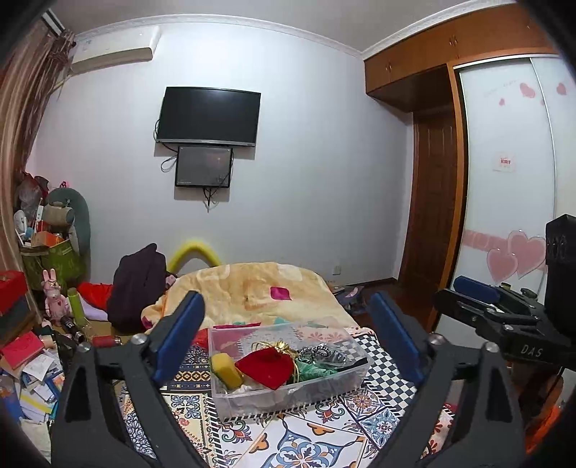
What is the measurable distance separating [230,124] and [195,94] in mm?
370

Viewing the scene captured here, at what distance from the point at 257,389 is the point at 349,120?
82.43 inches

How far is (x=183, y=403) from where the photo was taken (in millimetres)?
250

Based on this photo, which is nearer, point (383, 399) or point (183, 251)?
point (383, 399)

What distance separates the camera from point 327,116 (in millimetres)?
1731

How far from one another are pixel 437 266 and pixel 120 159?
9.540ft

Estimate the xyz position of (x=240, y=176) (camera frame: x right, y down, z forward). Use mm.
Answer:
(-355, -416, 1585)

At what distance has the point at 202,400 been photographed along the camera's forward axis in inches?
10.55

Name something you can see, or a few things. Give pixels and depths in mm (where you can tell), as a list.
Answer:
- yellow sponge block (225, 365): 261 mm
- clear plastic bin (288, 394)
- red velvet pouch (264, 367): 281 mm

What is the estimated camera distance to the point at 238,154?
5.064 ft

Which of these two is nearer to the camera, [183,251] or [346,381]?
[346,381]

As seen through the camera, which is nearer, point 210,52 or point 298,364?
point 298,364

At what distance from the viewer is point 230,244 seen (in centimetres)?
166.1

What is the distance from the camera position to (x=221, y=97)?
1334 mm

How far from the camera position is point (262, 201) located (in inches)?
66.27

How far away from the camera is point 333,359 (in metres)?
0.32

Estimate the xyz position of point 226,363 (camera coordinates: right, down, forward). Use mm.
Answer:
(-86, 184, 263)

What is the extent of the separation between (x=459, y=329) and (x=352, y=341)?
129.8cm
